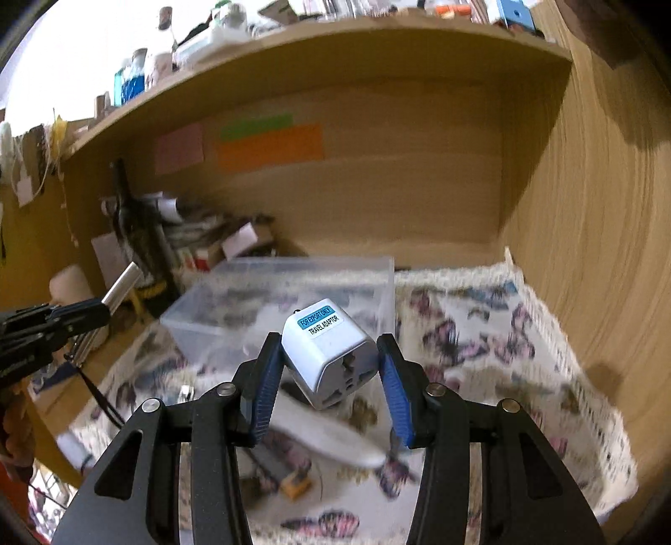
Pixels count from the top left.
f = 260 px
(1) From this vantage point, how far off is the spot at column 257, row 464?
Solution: around 0.173 metres
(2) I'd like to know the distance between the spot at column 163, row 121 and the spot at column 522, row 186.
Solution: around 0.587 metres
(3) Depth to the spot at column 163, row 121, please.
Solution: around 0.315 metres
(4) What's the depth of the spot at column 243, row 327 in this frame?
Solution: around 0.346 metres
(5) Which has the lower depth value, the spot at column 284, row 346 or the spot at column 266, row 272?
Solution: the spot at column 284, row 346
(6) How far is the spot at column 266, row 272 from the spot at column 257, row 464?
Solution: around 0.274 metres
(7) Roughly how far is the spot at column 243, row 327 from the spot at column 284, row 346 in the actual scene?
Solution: around 0.261 metres
